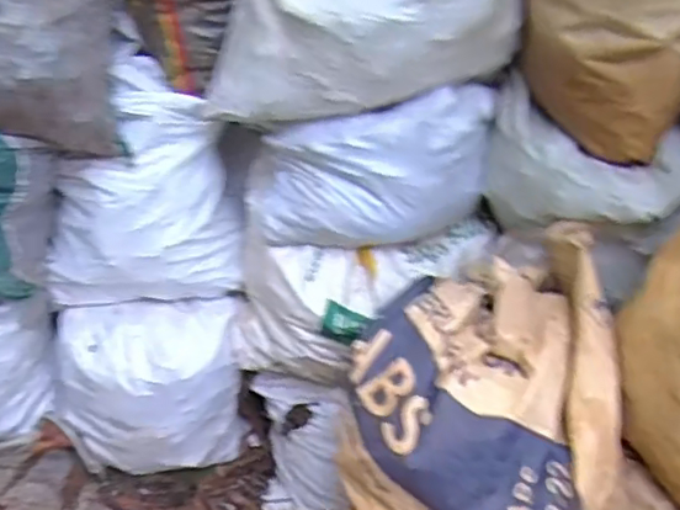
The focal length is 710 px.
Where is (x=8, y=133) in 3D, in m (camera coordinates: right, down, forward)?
(-0.400, -0.146, 0.861)

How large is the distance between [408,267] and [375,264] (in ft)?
0.164

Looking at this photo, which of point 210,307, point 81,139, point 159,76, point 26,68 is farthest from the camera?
point 210,307

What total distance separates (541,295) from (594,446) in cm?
20.3

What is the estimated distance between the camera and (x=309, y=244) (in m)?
1.016

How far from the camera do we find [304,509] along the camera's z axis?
48.52 inches

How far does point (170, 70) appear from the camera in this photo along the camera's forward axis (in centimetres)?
101.9

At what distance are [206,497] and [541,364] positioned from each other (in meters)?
0.681

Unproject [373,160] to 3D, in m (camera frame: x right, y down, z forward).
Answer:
(0.043, -0.121, 0.915)

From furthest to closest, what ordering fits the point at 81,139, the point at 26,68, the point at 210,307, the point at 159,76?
1. the point at 210,307
2. the point at 159,76
3. the point at 81,139
4. the point at 26,68

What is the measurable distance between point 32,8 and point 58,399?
667 mm

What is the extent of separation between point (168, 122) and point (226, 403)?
18.42 inches

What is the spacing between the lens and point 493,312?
2.960ft

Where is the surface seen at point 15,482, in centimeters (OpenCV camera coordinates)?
(-54.1, 37.9, 119.2)

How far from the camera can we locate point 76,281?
107.1cm

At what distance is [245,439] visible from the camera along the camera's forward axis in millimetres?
1319

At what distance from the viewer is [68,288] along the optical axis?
1097 millimetres

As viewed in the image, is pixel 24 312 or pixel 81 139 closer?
pixel 81 139

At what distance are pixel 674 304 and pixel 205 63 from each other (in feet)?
2.182

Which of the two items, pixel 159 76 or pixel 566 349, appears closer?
pixel 566 349

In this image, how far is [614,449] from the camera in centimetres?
81.2

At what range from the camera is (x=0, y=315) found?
3.318 ft
